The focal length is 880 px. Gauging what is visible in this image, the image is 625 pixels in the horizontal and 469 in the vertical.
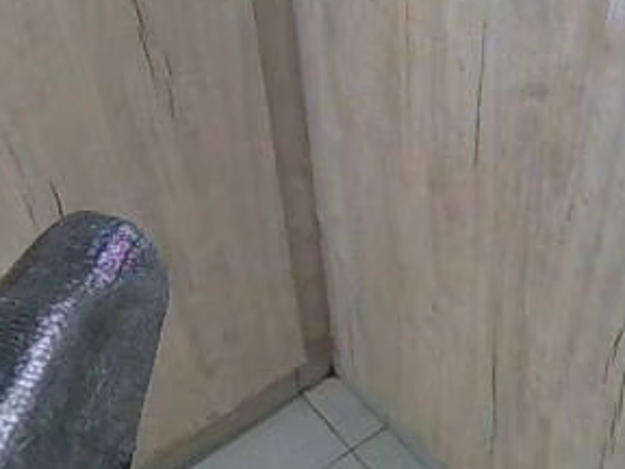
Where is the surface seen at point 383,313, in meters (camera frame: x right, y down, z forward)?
(0.068, 0.075, 0.845)

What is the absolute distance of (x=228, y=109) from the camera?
2.451ft

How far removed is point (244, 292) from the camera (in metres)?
0.883

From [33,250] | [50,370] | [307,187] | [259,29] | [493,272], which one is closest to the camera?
[50,370]

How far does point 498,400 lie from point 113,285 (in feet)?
2.242

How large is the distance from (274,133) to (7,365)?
2.407ft

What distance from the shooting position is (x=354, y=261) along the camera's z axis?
2.780ft

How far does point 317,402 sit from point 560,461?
1.207 ft

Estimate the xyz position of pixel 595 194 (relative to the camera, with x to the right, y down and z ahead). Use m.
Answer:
(0.167, -0.024, 0.506)

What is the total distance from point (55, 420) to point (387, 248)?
0.712 m

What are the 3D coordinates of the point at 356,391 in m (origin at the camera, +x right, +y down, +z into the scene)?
(0.051, 0.175, 1.000)

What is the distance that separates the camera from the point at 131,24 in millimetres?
648

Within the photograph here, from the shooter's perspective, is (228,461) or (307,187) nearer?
(307,187)

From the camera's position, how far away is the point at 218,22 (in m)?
0.691

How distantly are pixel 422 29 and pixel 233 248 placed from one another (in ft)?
1.111

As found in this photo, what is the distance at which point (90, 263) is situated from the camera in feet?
0.287

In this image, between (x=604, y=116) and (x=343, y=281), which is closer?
(x=604, y=116)

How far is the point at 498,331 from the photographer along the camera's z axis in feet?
2.238

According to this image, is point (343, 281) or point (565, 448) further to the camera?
point (343, 281)

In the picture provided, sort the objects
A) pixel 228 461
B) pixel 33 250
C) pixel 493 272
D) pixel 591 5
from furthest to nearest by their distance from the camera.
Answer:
pixel 228 461, pixel 493 272, pixel 591 5, pixel 33 250

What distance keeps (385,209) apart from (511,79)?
242 mm

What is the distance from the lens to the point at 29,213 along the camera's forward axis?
2.250 ft

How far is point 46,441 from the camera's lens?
0.069 metres
